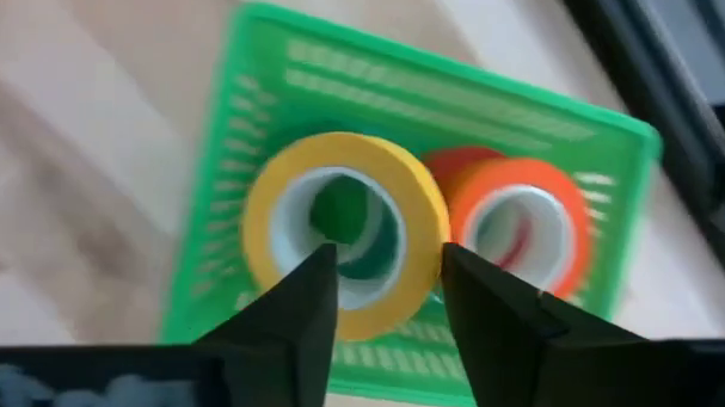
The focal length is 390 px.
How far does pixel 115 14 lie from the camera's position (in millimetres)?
157

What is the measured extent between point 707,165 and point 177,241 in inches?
10.30

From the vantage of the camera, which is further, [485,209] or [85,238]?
[85,238]

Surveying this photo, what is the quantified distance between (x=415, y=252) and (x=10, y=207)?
0.165 metres

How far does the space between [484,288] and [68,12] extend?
7.33 inches

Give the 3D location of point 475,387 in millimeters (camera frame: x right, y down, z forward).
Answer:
(25, 40, 85)

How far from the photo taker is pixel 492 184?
13.1cm

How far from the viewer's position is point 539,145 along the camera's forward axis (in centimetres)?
16.4

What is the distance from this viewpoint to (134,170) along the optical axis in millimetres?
163

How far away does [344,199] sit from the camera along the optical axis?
0.497ft

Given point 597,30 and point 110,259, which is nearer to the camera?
point 110,259

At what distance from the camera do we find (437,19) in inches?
7.20

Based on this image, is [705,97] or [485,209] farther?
[705,97]

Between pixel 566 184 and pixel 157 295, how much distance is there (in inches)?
6.79

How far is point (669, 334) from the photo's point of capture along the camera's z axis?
224mm

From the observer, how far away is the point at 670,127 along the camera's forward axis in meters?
0.193

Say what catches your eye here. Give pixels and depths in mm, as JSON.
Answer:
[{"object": "yellow tape roll", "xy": [344, 229], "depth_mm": 153}, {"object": "orange roll", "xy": [524, 224], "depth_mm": 149}]

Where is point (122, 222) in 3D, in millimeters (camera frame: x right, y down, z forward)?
(-102, 8, 164)
